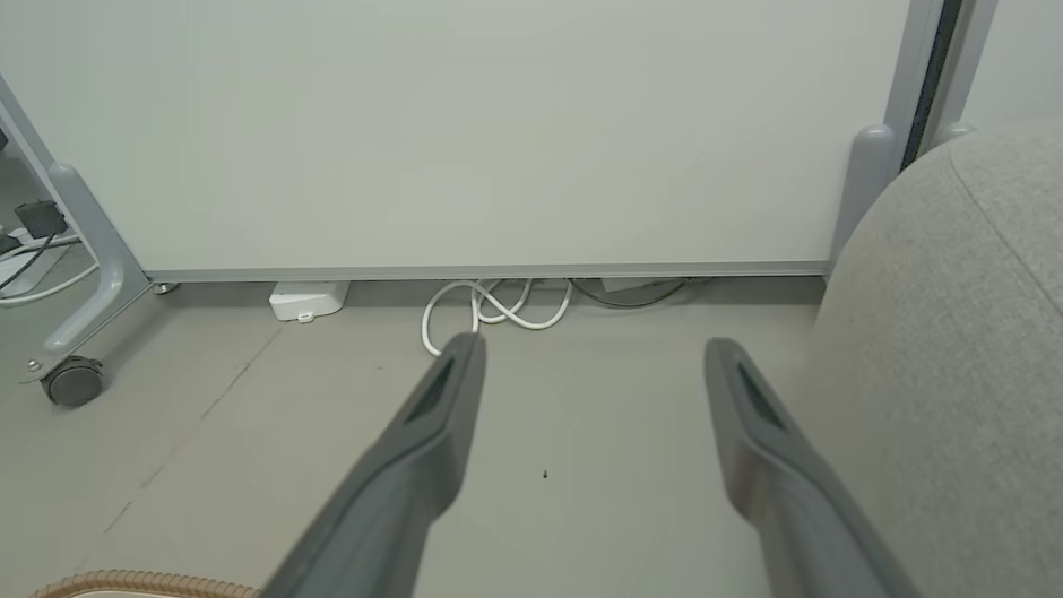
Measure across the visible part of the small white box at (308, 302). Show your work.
True size: about 10.1 cm
Edges: (269, 302), (344, 302)
Size in pixels = 344 - 269 = 75 px
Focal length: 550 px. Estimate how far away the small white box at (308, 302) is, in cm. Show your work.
Distance from the camera = focal length * true size / size in pixels = 550 * 10.1 / 75 = 74.1 cm
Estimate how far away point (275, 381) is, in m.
0.687
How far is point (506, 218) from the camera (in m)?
0.659
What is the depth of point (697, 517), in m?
0.502
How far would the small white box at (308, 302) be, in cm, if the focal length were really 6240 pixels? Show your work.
Distance from the camera = focal length * true size / size in pixels = 6240 * 10.1 / 75 = 840.3 cm
